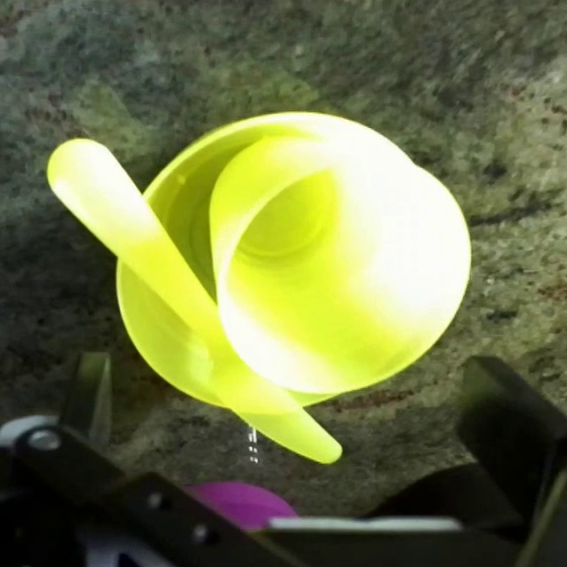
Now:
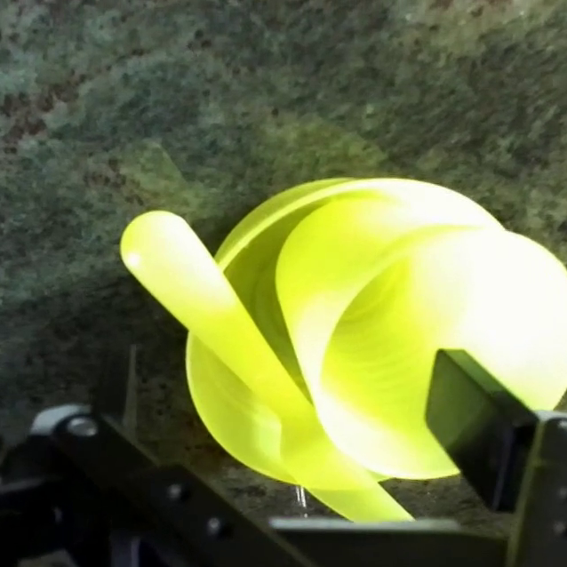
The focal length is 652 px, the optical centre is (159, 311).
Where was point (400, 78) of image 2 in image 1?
[327, 20]
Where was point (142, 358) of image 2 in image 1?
[87, 292]
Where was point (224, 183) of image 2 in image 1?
[160, 120]
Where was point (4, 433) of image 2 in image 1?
out of view
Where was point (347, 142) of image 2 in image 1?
[277, 82]
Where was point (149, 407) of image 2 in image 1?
[95, 338]
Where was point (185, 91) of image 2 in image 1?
[120, 29]
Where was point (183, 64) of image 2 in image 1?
[117, 2]
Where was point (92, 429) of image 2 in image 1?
on the gripper
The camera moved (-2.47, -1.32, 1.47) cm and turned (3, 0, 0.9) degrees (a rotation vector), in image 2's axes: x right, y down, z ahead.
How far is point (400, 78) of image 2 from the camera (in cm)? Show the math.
Match in image 1: (327, 20)
Lens distortion: small
With the camera's turn undone = (327, 20) rotated by (-3, 0, -0.9) degrees = (319, 58)
Shift in x = 319 - 400 = -81 px
Pixels from centre = 319 - 159 = 160 px
Depth = (focal length × move right - pixels from centre × move ahead) / shift = (652 × (-2.47) - 160 × 1.47) / (-81) = (-1610.44 - 235.2) / (-81) = -1845.64 / (-81) = 22.8 cm
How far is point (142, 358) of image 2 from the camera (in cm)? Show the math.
Match in image 1: (87, 292)
Lens distortion: small
With the camera's turn undone = (87, 292) rotated by (-3, 0, -0.9) degrees = (87, 327)
Shift in x = 87 - 142 = -55 px
Pixels from centre = 87 - 159 = -72 px
Depth = (focal length × move right - pixels from centre × move ahead) / shift = (652 × (-2.47) - (-72) × 1.47) / (-55) = (-1610.44 - (-105.84)) / (-55) = -1504.6 / (-55) = 27.4 cm
